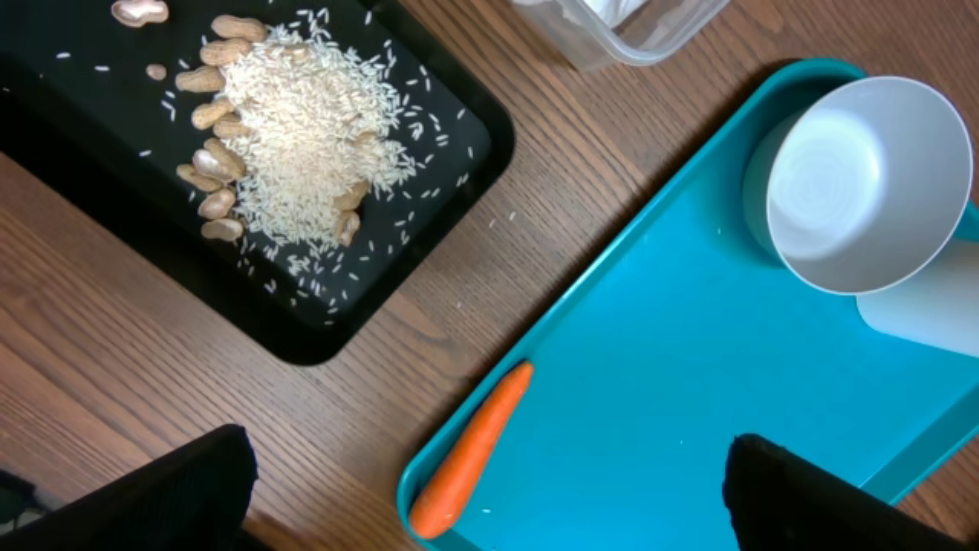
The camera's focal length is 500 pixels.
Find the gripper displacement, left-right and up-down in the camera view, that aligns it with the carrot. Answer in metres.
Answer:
You'd go 0.033 meters to the left and 0.201 meters down.
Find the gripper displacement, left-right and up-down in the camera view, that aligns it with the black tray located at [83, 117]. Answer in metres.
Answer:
You'd go 0.229 meters to the left and 0.031 meters up.
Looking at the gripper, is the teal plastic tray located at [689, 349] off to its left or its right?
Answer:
Right, as far as I can tell.
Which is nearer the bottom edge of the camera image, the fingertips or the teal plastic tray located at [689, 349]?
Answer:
The fingertips are nearer the bottom of the camera image than the teal plastic tray located at [689, 349].
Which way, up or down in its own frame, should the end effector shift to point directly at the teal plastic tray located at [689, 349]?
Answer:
In the tool frame, the vertical direction toward the teal plastic tray located at [689, 349] is down.
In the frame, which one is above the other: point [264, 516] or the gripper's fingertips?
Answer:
The gripper's fingertips appear above point [264, 516] in the frame.
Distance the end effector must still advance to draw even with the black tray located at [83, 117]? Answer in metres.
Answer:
Estimated 0.216 meters.
